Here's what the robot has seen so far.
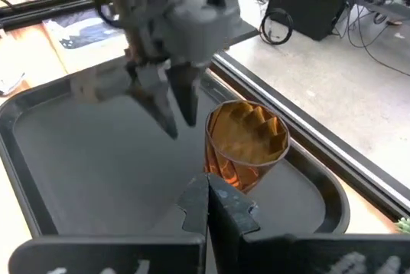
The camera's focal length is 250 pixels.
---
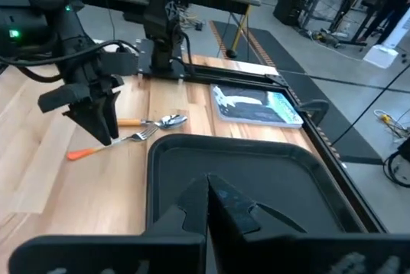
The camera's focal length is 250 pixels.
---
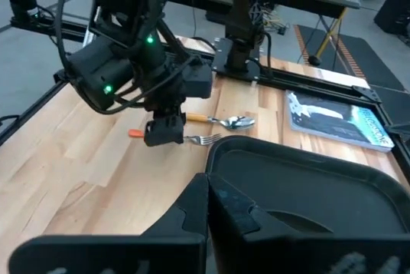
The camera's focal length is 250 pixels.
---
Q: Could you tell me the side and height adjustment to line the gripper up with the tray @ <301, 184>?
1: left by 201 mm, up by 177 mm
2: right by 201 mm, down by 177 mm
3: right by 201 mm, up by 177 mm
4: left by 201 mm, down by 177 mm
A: 2: right by 201 mm, down by 177 mm
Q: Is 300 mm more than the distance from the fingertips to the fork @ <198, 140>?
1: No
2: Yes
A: 1: No
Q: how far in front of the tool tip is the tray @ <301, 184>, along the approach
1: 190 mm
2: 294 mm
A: 2: 294 mm
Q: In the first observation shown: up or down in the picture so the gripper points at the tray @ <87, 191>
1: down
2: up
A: 1: down
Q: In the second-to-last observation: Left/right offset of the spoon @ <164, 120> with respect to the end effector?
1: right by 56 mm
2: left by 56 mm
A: 2: left by 56 mm
